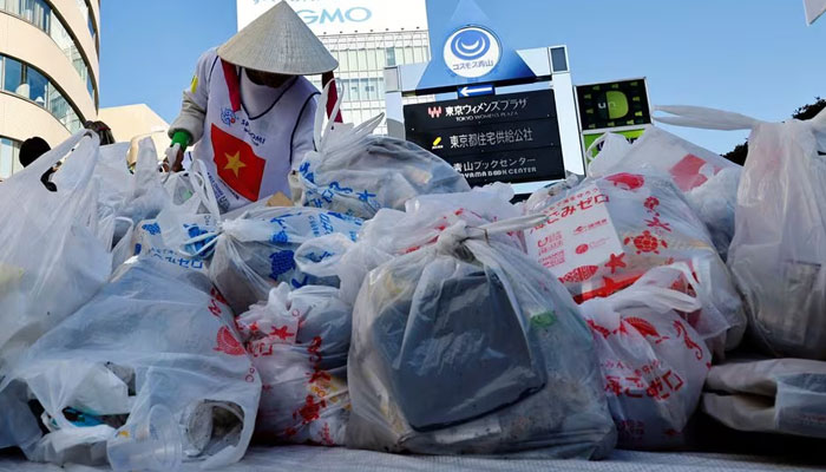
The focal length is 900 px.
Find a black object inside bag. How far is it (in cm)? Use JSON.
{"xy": [457, 352], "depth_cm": 139.2}
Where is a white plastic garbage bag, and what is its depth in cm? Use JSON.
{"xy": [472, 354], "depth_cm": 138.9}
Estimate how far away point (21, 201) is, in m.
1.57
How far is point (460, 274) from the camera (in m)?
1.42
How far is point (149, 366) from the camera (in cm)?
144.7
